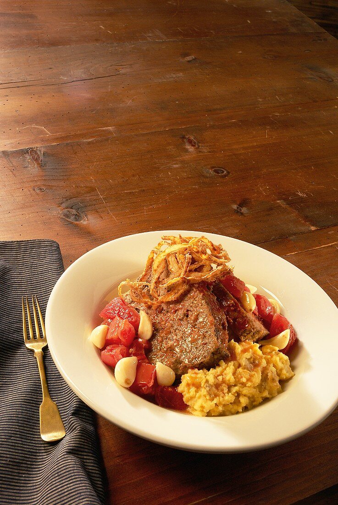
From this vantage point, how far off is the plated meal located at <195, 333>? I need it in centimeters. I'd say 75.1 centimeters.
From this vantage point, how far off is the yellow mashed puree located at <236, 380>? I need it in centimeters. I'd say 70.8 centimeters.
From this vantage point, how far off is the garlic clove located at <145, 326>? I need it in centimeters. I'd say 76.0 centimeters.
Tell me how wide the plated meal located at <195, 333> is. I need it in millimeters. It measures about 186 millimeters.
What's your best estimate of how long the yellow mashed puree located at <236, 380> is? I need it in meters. That's around 0.102 meters.
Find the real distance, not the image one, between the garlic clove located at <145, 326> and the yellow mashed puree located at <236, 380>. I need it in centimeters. Approximately 10.9 centimeters.
